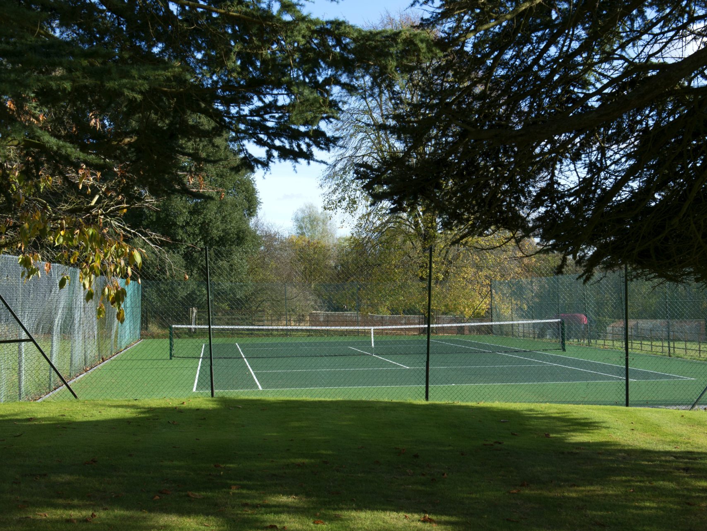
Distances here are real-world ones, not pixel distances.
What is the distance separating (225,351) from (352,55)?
71.2 feet

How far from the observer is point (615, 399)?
13.6 metres

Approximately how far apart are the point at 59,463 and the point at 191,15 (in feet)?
13.1

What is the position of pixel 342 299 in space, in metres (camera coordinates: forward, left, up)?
(26.56, 0.45, -1.35)

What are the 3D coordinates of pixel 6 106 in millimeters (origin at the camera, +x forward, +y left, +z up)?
(3911, 2026, 927)

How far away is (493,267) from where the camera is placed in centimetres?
3379

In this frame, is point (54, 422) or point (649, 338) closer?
point (54, 422)

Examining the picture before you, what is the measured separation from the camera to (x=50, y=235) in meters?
5.53

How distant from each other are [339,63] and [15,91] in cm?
289

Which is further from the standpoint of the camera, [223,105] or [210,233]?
[210,233]

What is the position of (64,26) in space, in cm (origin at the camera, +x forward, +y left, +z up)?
(453, 196, 162)

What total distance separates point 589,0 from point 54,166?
4549mm

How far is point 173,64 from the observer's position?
15.8 feet

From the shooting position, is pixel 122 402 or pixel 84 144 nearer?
pixel 84 144

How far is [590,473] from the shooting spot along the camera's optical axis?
242 inches

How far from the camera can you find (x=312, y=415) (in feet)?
29.1

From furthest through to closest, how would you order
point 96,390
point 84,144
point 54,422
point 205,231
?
1. point 205,231
2. point 96,390
3. point 54,422
4. point 84,144

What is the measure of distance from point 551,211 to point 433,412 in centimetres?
370

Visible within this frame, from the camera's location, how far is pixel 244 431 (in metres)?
7.84

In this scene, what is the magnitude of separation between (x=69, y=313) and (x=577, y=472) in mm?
12157

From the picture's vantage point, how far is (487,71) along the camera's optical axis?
251 inches

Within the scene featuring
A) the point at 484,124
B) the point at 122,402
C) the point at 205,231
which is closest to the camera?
the point at 484,124

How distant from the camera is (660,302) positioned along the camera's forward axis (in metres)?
20.6
